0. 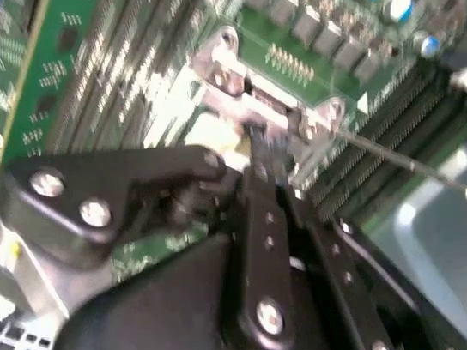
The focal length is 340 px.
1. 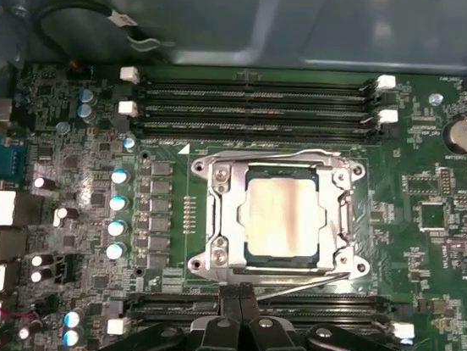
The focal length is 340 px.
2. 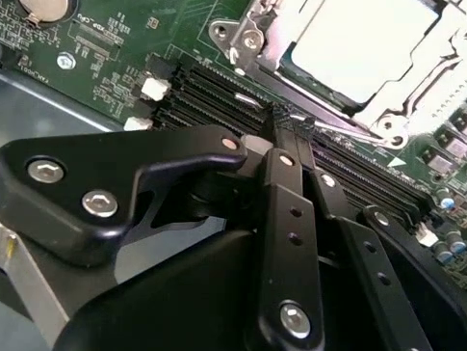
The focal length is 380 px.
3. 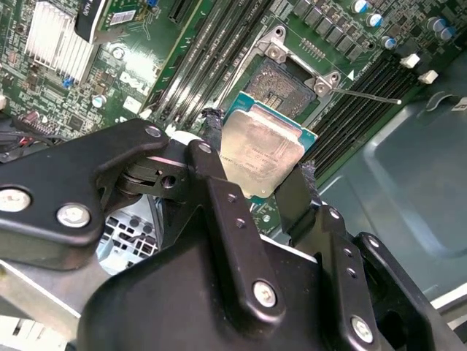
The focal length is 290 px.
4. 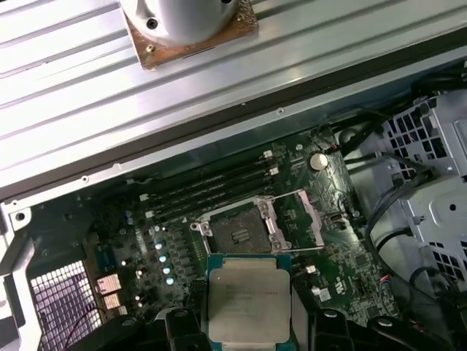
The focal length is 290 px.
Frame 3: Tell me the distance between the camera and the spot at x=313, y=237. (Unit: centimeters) 11.1 centimetres
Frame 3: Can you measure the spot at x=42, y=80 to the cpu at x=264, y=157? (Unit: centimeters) 20.9 centimetres
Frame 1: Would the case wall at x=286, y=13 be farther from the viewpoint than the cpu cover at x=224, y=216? no
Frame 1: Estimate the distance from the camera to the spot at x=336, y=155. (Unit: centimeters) 19.9 centimetres
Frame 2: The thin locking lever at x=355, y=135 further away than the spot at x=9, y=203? yes
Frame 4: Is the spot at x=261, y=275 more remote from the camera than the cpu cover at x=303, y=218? no
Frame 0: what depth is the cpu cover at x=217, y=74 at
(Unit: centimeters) 14.1 centimetres
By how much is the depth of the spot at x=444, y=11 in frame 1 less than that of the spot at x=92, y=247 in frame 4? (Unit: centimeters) 16.8 centimetres
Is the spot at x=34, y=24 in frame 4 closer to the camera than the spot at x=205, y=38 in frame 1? no
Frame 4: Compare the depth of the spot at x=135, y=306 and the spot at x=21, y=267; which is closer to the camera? the spot at x=21, y=267
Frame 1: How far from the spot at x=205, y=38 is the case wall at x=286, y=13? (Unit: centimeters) 4.8 centimetres
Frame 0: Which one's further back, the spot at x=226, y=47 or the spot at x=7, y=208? the spot at x=226, y=47
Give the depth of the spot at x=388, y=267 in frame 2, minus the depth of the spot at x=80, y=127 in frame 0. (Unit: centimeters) -6.7 centimetres
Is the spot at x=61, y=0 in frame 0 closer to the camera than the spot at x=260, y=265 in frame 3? no
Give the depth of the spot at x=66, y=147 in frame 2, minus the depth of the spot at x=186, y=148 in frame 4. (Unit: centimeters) -10.8 centimetres
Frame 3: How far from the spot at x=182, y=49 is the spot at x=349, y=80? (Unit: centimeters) 13.0 centimetres
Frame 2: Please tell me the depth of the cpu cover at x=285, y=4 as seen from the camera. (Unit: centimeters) 13.9 centimetres
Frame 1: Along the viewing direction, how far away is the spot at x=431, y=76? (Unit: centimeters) 21.6 centimetres
